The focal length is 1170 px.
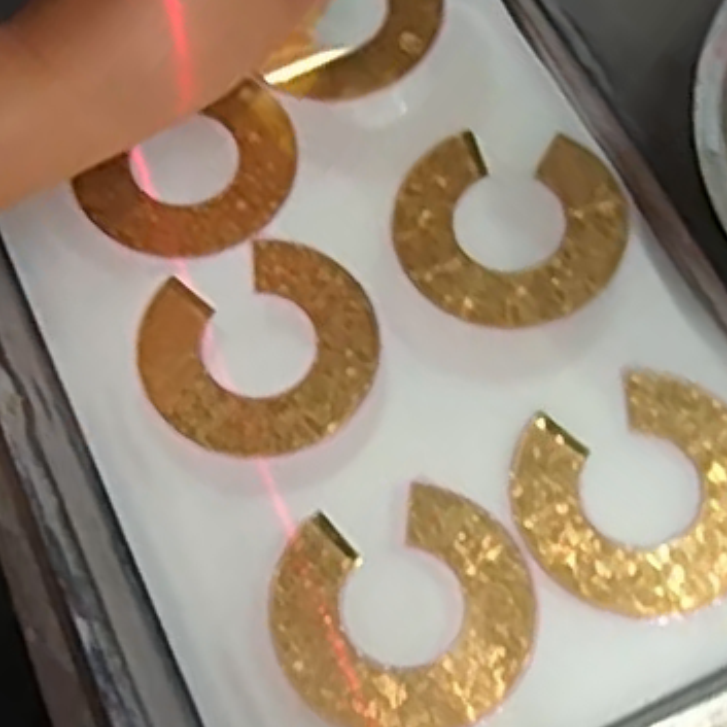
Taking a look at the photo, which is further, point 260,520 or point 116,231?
point 116,231

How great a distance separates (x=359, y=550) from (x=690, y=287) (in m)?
0.15

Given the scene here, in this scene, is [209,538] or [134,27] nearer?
[134,27]

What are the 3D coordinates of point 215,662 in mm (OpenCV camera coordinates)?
(-47, 95, 369)

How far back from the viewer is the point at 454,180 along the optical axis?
44.6 cm

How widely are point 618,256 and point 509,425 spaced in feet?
0.25

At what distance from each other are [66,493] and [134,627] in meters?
0.05

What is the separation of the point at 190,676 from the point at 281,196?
18.3 centimetres

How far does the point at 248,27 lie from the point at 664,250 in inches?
6.59

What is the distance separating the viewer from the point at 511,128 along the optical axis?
45.4 centimetres

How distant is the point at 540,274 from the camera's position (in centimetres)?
42.9

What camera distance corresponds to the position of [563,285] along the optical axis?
427mm

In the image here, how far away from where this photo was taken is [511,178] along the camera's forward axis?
1.466 ft

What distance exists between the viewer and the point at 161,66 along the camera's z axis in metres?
0.35

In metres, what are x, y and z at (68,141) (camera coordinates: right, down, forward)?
(-0.087, -0.065, 0.352)

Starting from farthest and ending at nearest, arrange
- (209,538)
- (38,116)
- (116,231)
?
(116,231) → (209,538) → (38,116)

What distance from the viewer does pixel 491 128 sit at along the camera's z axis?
1.492 ft

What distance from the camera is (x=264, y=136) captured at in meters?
0.46

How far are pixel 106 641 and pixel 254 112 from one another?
8.39 inches

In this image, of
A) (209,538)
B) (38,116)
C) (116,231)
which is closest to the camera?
(38,116)

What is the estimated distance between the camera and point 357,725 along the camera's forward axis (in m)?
0.36

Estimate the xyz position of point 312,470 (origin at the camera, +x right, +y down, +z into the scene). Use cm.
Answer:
(-1.8, 3.7, 40.0)

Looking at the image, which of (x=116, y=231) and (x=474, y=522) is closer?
(x=474, y=522)
